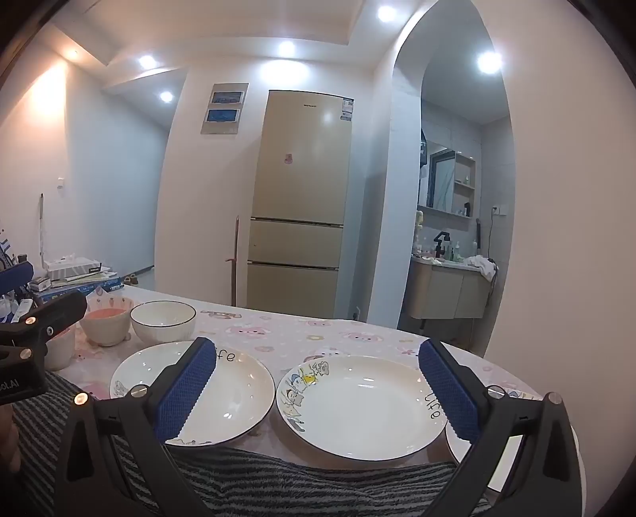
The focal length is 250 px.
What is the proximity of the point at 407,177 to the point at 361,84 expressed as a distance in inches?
41.89

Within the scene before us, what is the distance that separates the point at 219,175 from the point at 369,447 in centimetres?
190.5

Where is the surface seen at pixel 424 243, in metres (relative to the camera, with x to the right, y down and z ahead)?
(0.913, -0.208, 1.943)

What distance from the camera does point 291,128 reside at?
122.8 centimetres

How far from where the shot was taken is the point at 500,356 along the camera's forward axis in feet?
1.57

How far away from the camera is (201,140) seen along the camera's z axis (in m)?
1.61

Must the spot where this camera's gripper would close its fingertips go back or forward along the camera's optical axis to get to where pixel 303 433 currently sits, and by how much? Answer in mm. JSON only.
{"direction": "forward", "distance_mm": 79}

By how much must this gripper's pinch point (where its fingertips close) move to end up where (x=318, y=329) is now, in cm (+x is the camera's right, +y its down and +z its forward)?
(0.1, 9.6, 39.5)

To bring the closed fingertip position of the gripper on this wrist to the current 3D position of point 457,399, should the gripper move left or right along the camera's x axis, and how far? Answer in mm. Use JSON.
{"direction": "right", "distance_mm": 49}

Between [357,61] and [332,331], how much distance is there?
2189 mm

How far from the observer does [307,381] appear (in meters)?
0.30

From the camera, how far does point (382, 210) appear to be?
4.763ft

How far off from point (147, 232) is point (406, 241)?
145.07 inches

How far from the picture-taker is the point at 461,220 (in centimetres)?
195.2

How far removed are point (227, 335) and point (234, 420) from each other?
23.7cm

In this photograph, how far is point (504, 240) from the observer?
1.65 meters

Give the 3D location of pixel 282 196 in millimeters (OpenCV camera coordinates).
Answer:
(-194, -395, 1292)

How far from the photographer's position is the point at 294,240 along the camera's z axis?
1.34 m

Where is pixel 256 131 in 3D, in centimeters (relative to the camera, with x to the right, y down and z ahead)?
(-47.1, -106.4, 165.2)

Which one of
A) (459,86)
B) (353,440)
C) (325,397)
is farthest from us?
(459,86)

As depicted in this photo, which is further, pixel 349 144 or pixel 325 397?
pixel 349 144

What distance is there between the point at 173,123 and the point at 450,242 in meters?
2.60

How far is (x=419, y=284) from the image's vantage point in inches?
61.84

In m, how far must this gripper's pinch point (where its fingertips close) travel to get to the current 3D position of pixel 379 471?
0.16

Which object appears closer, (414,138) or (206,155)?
(414,138)

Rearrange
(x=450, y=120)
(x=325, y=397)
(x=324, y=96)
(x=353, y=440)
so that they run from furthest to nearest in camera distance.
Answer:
(x=450, y=120) → (x=324, y=96) → (x=325, y=397) → (x=353, y=440)
